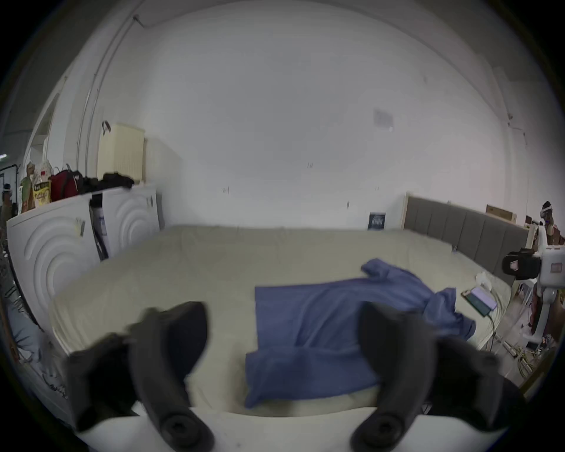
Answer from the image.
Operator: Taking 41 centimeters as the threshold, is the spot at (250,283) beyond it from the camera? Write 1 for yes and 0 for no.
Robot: 1
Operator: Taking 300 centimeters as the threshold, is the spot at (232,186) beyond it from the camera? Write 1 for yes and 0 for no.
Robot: 0
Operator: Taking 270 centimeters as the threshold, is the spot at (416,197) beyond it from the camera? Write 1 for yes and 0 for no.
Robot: 0
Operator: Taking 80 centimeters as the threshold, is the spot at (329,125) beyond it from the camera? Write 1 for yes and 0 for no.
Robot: 1
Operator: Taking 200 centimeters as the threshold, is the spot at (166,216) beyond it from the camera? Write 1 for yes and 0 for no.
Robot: 0
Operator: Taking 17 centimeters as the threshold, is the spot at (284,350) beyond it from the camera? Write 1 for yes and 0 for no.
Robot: 1
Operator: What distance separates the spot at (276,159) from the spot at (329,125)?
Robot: 52.2 centimeters
